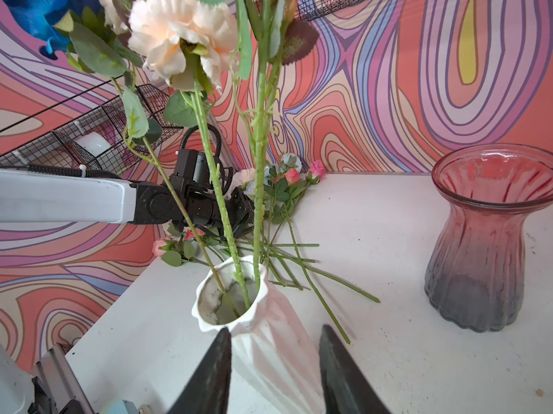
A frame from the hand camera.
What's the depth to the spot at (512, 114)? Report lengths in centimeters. roughly 45.6 centimeters
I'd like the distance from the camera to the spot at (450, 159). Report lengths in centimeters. roughly 26.3 centimeters
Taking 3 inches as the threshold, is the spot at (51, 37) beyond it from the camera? yes
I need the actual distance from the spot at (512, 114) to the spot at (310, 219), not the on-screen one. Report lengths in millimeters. roughly 437 millimeters
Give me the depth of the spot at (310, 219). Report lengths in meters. roughly 0.588 meters
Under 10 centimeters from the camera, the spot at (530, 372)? no
